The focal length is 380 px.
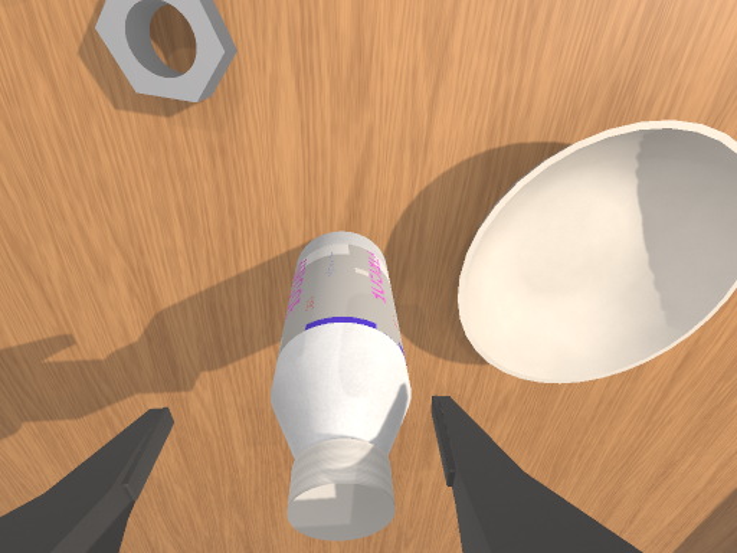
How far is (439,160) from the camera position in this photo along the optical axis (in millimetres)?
188

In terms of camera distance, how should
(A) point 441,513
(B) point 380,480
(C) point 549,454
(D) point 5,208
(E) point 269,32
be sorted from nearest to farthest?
1. (B) point 380,480
2. (E) point 269,32
3. (D) point 5,208
4. (C) point 549,454
5. (A) point 441,513

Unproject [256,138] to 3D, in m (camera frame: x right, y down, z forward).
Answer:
(-0.052, -0.064, 0.178)

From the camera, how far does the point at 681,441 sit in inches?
12.73

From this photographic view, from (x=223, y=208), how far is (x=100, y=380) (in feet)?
0.508

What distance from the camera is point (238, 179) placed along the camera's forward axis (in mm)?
187

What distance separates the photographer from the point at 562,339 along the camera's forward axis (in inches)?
9.16

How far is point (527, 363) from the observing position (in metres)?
0.224

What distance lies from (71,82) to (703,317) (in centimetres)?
32.3

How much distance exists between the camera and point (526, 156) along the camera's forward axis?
0.189m

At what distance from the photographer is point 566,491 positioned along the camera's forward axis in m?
0.355

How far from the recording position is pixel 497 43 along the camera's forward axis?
163mm

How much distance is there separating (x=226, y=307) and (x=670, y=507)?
464 millimetres

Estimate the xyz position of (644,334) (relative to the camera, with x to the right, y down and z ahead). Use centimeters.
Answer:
(15.9, 3.4, 22.1)

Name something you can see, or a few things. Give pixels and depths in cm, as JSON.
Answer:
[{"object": "bottle", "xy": [340, 389], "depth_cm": 12.0}, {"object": "nut", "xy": [146, 64], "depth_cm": 14.6}, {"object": "bowl", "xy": [605, 254], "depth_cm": 21.7}]

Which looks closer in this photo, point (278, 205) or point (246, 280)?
point (278, 205)

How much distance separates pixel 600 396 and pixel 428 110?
24.8 cm

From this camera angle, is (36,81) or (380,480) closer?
(380,480)
